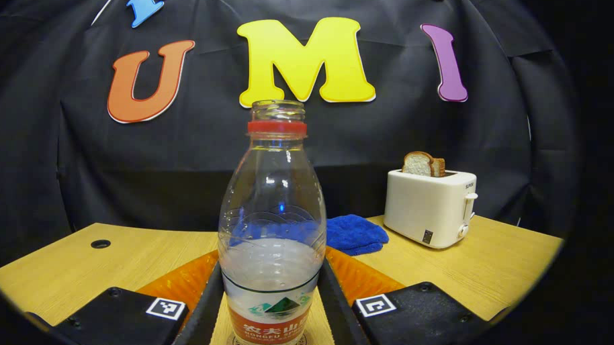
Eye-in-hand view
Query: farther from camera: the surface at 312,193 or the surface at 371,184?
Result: the surface at 371,184
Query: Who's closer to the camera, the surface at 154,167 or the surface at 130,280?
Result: the surface at 130,280
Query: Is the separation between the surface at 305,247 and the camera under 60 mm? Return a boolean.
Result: false
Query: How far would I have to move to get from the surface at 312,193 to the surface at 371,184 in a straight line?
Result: 436 mm
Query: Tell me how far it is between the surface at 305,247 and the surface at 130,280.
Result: 331 mm
